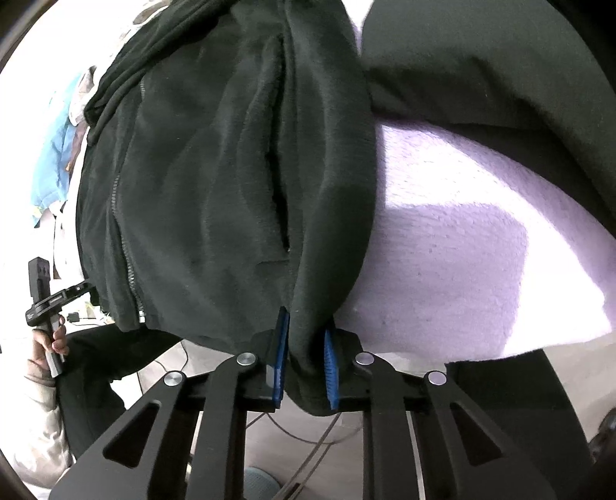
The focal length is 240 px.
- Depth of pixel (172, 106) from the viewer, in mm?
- 138 mm
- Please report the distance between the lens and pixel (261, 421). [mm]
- 705 mm
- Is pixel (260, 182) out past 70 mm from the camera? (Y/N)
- Y
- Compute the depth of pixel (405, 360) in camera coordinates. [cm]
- 12 cm
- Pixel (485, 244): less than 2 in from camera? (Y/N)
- N
